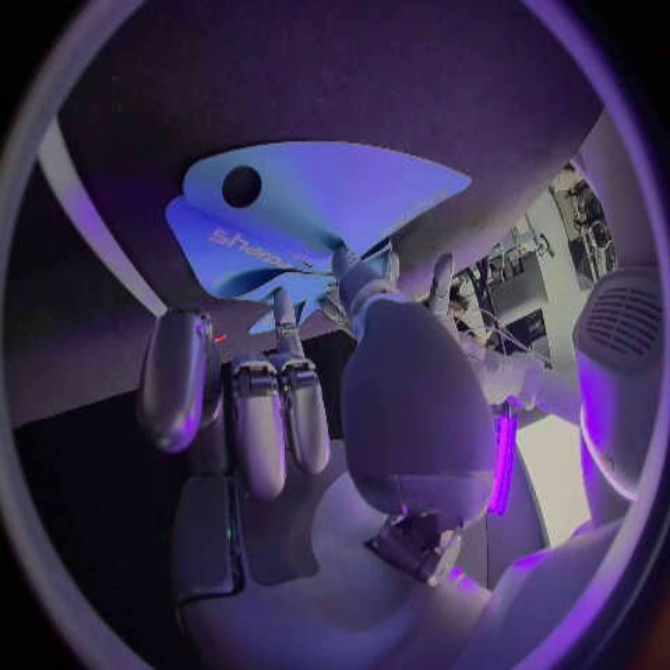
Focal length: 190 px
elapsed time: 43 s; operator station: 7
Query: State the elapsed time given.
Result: 43 s
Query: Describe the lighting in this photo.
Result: dim, with a purple tint
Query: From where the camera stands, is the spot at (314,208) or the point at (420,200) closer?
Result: the spot at (314,208)
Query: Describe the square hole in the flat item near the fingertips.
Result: The dark hole in that item is round, not square.
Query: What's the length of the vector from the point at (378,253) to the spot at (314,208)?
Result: around 0.094 m
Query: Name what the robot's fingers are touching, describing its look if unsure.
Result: a flat, bluish sheet-like item
